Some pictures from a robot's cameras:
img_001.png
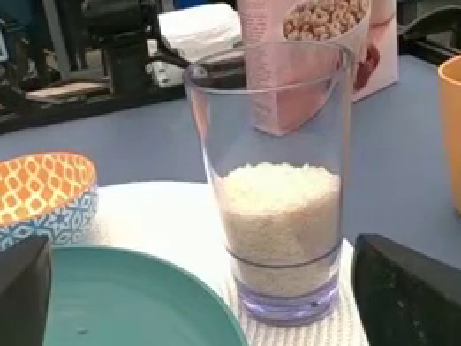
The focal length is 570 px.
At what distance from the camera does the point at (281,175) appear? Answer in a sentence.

The depth is 28.2 centimetres.

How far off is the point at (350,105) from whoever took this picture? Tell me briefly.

28.8 centimetres or so.

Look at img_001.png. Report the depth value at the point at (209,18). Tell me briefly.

Roughly 248.6 centimetres from the viewpoint.

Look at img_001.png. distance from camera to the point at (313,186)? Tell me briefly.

Somewhere near 28.8 centimetres.

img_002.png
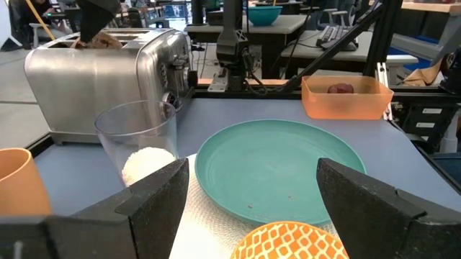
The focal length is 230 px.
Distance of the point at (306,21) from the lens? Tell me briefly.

108.0 centimetres.

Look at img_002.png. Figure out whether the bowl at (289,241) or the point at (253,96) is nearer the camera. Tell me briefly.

Looks like the bowl at (289,241).

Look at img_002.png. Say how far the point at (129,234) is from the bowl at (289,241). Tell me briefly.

Best guess: 20.6 centimetres.

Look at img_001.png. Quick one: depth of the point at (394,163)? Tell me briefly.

Somewhere near 49.9 centimetres.

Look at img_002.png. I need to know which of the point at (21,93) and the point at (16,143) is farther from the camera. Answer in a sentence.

The point at (21,93) is further away.

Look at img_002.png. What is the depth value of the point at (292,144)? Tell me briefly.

Looks like 43.7 centimetres.

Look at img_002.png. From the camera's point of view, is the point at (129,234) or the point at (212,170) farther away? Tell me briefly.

Farther: the point at (212,170)

